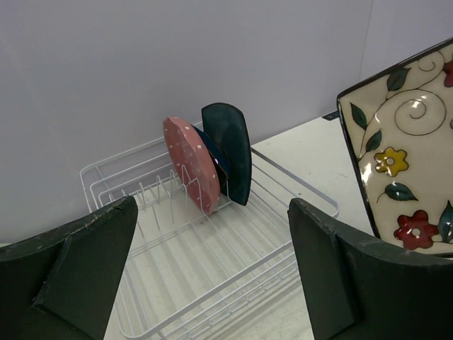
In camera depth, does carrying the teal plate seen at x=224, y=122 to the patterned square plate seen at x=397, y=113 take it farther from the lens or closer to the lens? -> closer
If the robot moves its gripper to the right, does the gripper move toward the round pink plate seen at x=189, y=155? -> no
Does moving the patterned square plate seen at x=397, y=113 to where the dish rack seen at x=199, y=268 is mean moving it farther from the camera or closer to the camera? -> farther
